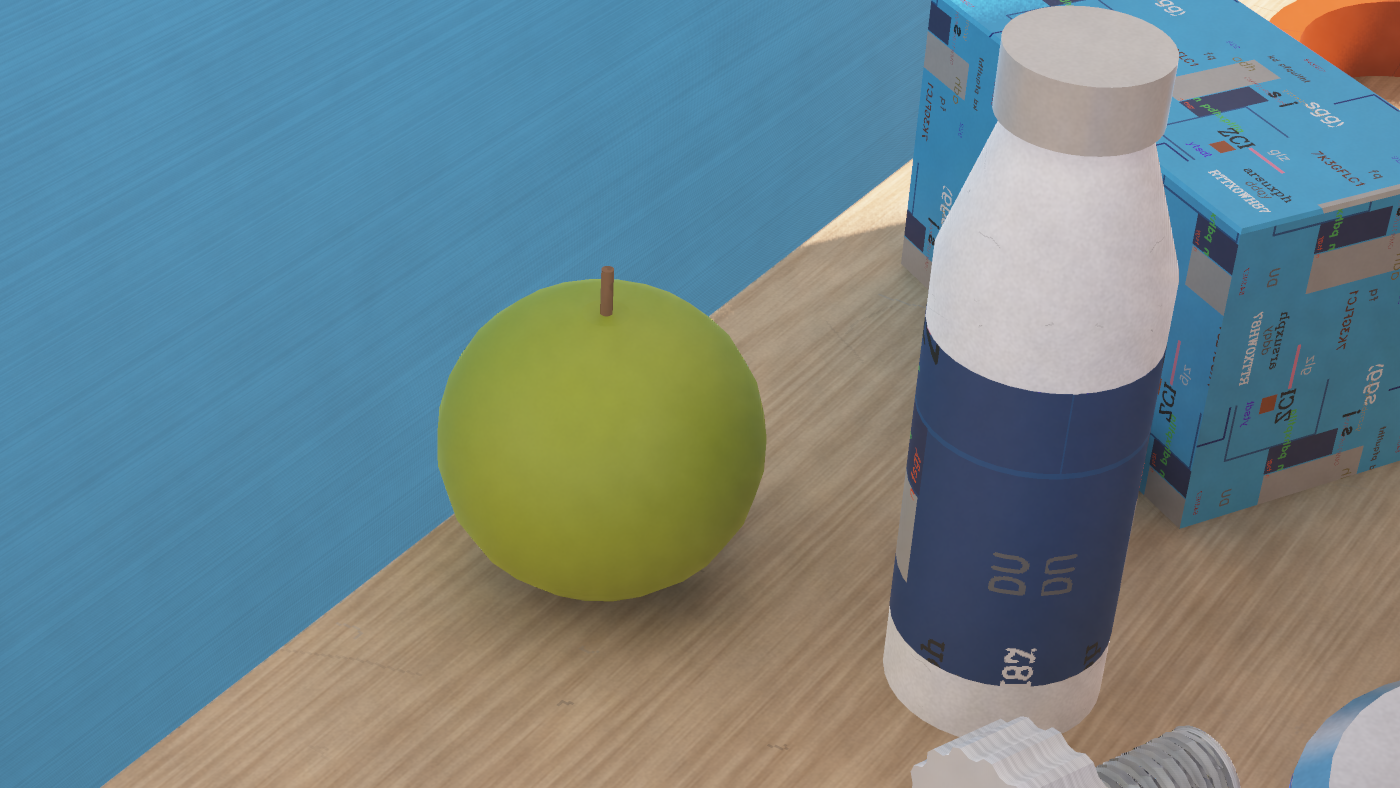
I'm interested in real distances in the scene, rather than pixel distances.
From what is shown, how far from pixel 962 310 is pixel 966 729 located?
3.66 inches

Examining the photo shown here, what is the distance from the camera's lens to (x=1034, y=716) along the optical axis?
0.475 meters

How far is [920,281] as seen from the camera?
613 millimetres

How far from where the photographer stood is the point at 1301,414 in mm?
534

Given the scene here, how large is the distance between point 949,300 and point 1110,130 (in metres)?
0.044

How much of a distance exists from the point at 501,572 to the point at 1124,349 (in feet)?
0.494

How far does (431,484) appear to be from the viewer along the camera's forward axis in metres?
1.156

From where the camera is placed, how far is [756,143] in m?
1.309

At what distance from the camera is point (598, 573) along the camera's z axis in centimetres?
48.1

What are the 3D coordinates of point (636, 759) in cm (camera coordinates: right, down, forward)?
(-1.2, 7.0, 47.0)

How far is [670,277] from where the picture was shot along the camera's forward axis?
1.282 meters

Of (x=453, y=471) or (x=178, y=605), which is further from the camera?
(x=178, y=605)

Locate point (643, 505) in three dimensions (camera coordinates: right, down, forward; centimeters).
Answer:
(-1.1, 2.1, 47.2)

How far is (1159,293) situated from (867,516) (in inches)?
4.87

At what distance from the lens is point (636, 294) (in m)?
0.492

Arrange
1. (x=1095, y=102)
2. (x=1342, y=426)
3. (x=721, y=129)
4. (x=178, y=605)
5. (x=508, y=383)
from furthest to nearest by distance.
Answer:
(x=721, y=129) → (x=178, y=605) → (x=1342, y=426) → (x=508, y=383) → (x=1095, y=102)

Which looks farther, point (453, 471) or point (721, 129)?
point (721, 129)
